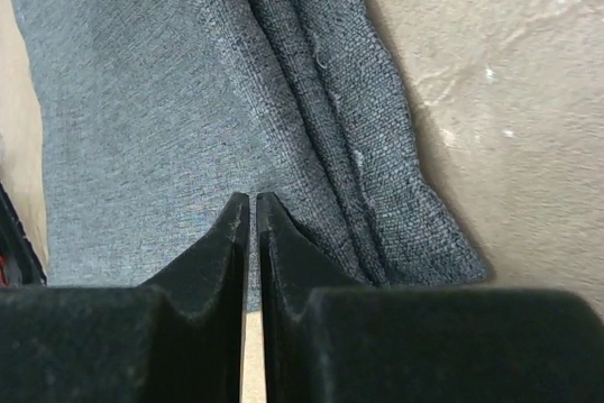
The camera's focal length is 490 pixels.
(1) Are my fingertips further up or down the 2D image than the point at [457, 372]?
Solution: Up
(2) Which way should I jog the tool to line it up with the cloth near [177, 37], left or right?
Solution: Left
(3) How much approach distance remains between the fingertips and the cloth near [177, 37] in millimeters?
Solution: 54 mm
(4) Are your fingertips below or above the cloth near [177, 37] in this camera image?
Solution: Below
